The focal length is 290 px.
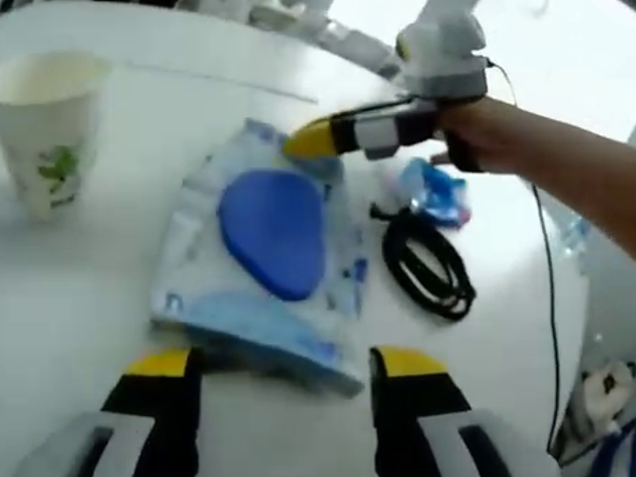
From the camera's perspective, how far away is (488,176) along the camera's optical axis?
2.584ft

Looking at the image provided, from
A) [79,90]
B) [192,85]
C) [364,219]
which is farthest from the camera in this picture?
[192,85]

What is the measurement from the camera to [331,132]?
227 millimetres

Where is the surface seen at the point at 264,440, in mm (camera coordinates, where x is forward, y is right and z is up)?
(105, -20, -89)

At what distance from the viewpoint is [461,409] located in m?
0.070

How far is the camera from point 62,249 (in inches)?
4.25

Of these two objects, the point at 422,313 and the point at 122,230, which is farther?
the point at 422,313

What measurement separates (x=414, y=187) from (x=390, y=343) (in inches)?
7.48

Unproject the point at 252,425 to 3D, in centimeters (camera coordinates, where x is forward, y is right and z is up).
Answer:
(10.8, -2.6, -8.2)

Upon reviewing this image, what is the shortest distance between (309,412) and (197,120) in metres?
0.251

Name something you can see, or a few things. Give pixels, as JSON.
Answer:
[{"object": "small blue wrapper", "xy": [432, 191]}, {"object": "coiled black cable", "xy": [427, 268]}]

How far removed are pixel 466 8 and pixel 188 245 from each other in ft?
10.352

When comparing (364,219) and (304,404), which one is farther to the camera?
(364,219)

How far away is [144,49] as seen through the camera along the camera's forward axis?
313mm

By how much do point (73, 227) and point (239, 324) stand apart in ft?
0.352

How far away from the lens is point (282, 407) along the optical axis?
0.395 feet

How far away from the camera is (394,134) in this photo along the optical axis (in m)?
0.215

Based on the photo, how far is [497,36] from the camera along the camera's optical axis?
1770mm
